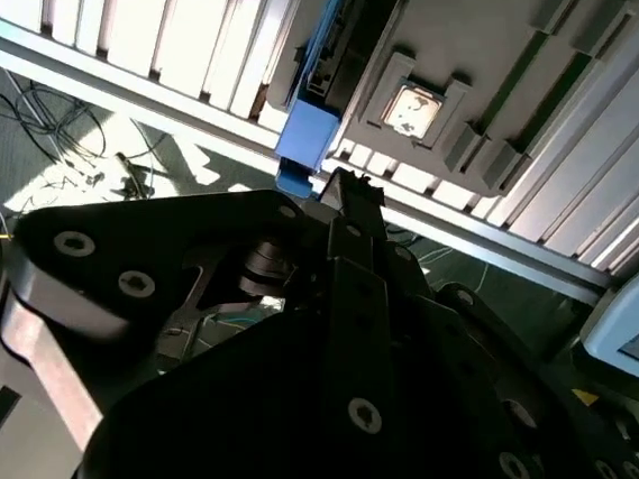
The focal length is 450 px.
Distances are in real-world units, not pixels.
Point (580, 85) and point (405, 183) sit about 14 cm from each other.
Depth comparison of point (405, 183) and point (493, 410): the farther is point (405, 183).
The image puts point (66, 285) at a depth of 7 cm.
The 3D distance between point (66, 285) and point (65, 9) comes to 32 cm.
From point (493, 410) to point (151, 297) it is 6 cm.
